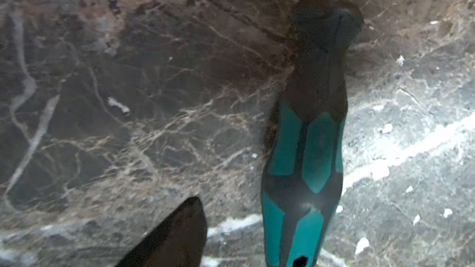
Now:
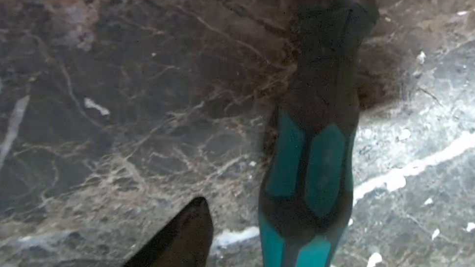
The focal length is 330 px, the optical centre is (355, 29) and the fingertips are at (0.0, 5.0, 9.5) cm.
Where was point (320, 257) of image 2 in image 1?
[316, 229]
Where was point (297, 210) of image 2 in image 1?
[296, 187]
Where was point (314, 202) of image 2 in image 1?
[310, 180]
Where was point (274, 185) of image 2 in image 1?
[275, 167]
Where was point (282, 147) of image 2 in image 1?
[282, 134]
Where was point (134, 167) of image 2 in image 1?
[149, 159]
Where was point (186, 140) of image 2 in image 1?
[196, 134]
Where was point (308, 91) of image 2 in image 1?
[304, 86]
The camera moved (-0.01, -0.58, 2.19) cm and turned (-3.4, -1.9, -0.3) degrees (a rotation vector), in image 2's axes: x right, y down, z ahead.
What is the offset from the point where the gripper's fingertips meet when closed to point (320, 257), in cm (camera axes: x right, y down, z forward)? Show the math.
Same point in image 1: (316, 229)
Lens distortion: small
Without the rotation = (316, 229) rotated by (3.4, 1.9, 0.3) degrees = (327, 202)
Shift in y = 202 − 257 = -55 px
Pixels from centre = 202 − 29 = 173 px
Depth = (focal length × move down − pixels from centre × move ahead) / shift = (330 × (-0.58) − 173 × 2.19) / (-55) = (-191.4 − 378.87) / (-55) = -570.27 / (-55) = 10.4 cm
Right of the camera ≈ -1.1 cm
Down from the camera ≈ 6.8 cm
From the fingertips = (right, down, depth) − fingertips = (-1.1, 6.8, 10.4) − (0.0, 5.0, 9.5) = (-1.1, 1.8, 0.9) cm
Would the fingertips close on that exact spot? no
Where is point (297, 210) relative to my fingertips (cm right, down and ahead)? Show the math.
Same point in image 1: (296, 187)
Lens distortion: small
Without the rotation = (296, 187) rotated by (3.4, 1.9, 0.3) degrees = (308, 163)
Shift in y = 163 − 210 = -47 px
Pixels from centre = 163 − 29 = 134 px
Depth = (focal length × move down − pixels from centre × move ahead) / shift = (330 × (-0.58) − 134 × 2.19) / (-47) = (-191.4 − 293.46) / (-47) = -484.86 / (-47) = 10.3 cm
Right of the camera ≈ -1.8 cm
Down from the camera ≈ 5.3 cm
From the fingertips = (right, down, depth) − fingertips = (-1.8, 5.3, 10.3) − (0.0, 5.0, 9.5) = (-1.8, 0.3, 0.8) cm
Would the fingertips close on that exact spot? maybe
